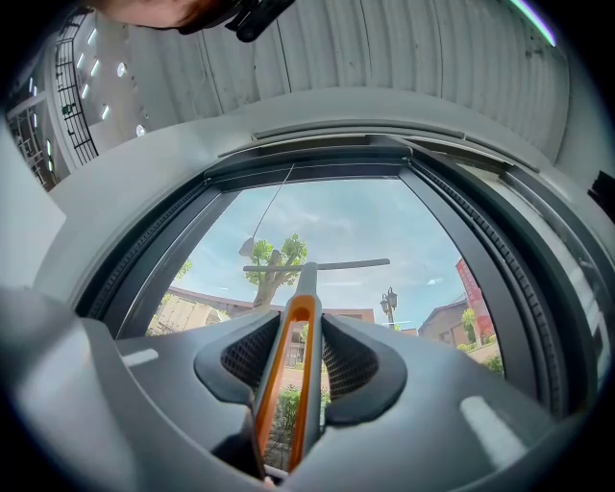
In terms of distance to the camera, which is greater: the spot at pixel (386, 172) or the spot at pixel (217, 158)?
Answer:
It's the spot at pixel (217, 158).
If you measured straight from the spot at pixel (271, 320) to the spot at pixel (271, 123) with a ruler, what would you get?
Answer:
1.397m or so.
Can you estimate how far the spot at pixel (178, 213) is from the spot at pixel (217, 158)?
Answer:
0.428m or so.
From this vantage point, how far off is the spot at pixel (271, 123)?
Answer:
Maybe 0.991m.
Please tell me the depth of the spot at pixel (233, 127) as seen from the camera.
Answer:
0.746m, roughly.
